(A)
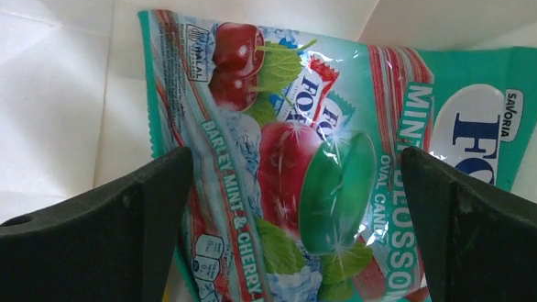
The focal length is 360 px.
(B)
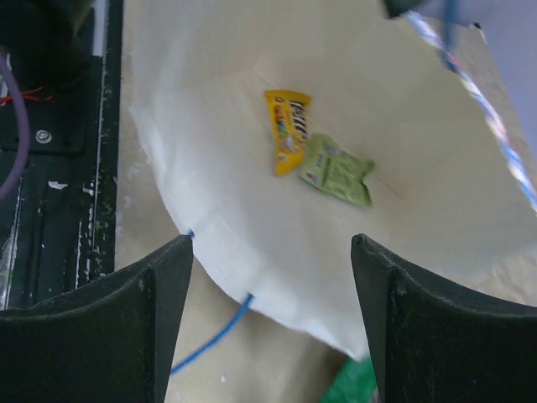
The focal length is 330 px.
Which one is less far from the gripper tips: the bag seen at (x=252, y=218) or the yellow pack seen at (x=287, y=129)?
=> bag
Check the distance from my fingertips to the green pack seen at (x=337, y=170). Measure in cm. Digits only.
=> 30.4
